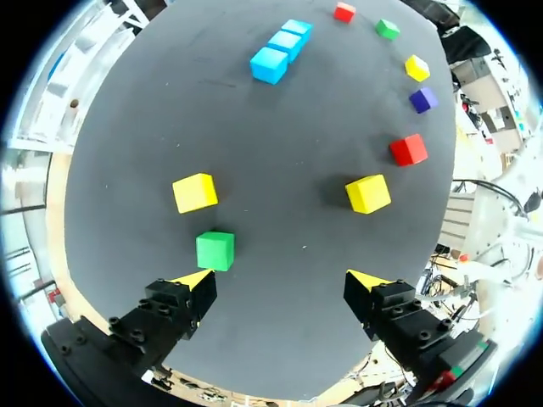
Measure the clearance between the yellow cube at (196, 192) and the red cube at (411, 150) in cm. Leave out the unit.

20

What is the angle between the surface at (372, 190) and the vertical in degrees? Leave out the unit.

88

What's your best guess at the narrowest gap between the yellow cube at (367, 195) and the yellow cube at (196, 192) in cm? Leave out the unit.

13

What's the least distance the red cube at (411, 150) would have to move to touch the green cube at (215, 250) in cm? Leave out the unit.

20

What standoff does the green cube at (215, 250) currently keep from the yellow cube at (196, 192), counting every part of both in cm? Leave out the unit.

2

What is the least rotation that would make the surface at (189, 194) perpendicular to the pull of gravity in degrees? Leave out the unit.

1

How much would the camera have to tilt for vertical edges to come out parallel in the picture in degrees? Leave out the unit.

88

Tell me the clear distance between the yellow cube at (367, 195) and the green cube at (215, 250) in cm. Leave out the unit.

12

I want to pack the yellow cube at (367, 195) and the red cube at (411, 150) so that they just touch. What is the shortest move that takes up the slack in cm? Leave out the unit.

5

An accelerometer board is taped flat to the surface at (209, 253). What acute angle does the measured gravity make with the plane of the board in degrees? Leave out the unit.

88

